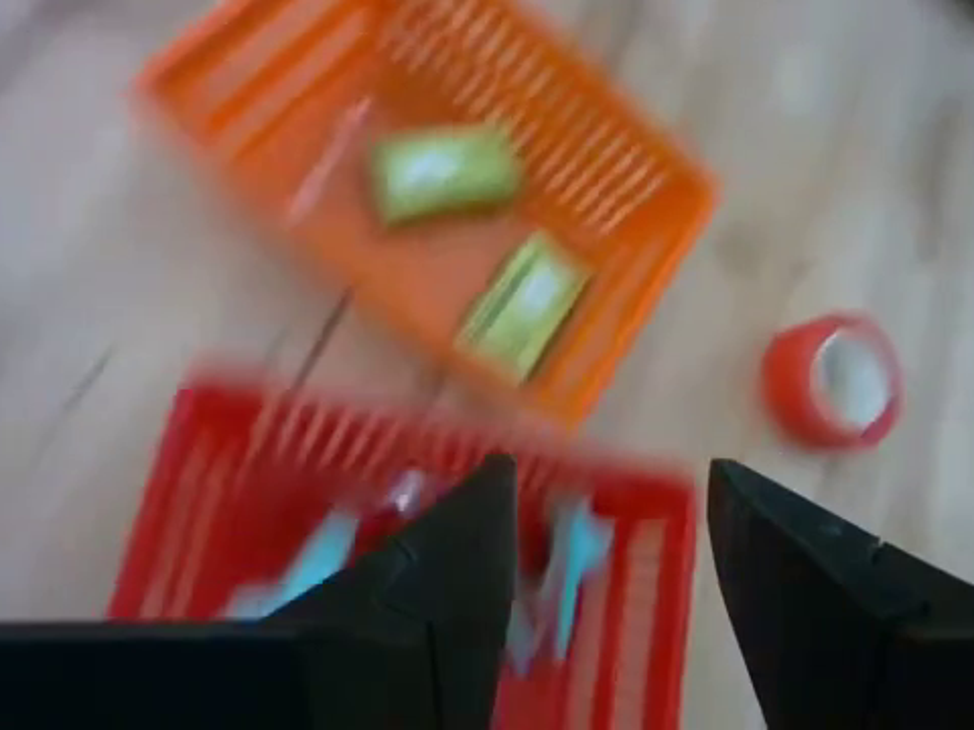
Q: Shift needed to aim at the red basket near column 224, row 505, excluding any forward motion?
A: Move the gripper 11.3 cm to the left and 5.2 cm down.
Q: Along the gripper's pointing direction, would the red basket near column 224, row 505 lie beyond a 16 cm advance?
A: No
